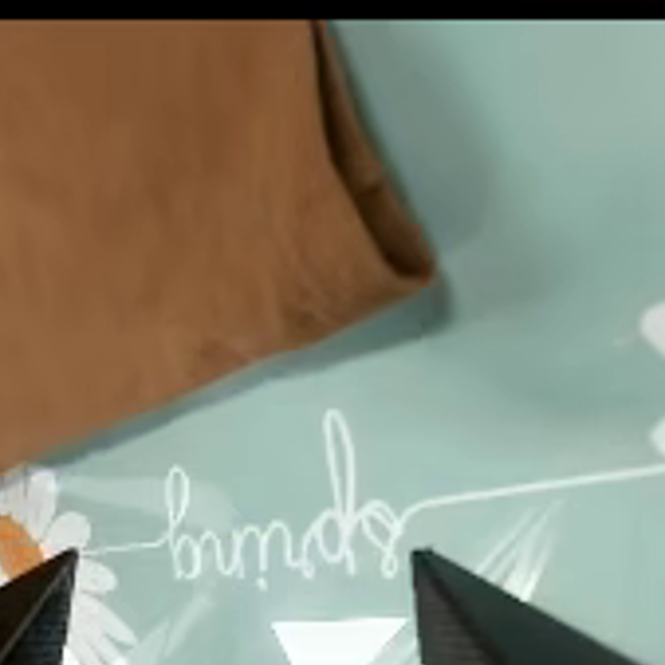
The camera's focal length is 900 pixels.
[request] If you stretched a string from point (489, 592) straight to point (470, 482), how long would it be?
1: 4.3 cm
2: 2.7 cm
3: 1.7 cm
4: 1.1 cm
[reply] 1: 4.3 cm
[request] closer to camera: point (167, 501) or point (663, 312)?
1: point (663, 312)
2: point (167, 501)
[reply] 1: point (663, 312)
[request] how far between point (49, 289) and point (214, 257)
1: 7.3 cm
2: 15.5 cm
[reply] 1: 7.3 cm
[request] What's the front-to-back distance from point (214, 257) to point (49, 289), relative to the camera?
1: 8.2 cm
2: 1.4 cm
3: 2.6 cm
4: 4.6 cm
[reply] 4: 4.6 cm
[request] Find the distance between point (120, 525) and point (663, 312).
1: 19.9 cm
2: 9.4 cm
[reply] 1: 19.9 cm
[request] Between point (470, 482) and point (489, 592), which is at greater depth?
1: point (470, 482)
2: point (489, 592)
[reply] 1: point (470, 482)
